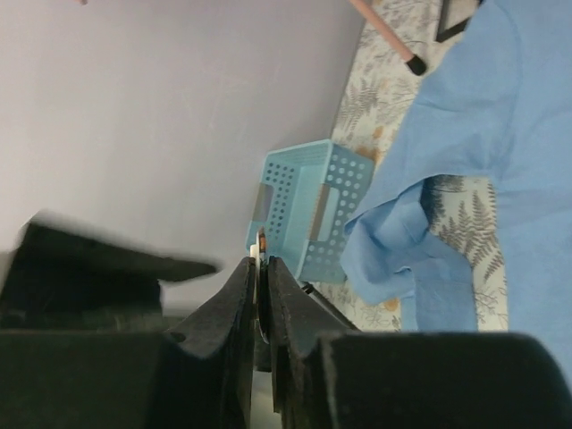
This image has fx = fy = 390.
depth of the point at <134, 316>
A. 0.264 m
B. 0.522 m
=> A
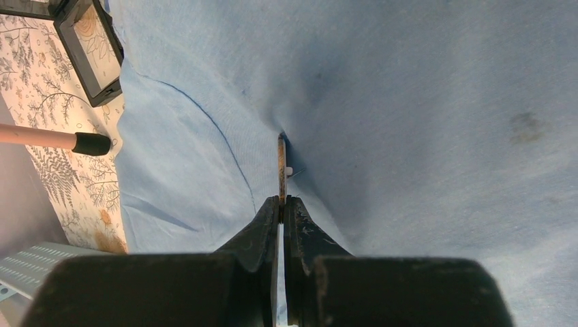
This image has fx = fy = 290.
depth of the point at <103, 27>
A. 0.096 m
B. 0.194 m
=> B
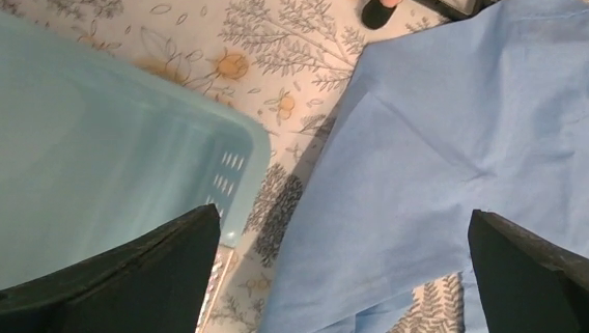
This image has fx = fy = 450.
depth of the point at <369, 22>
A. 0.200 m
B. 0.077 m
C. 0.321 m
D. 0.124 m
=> C
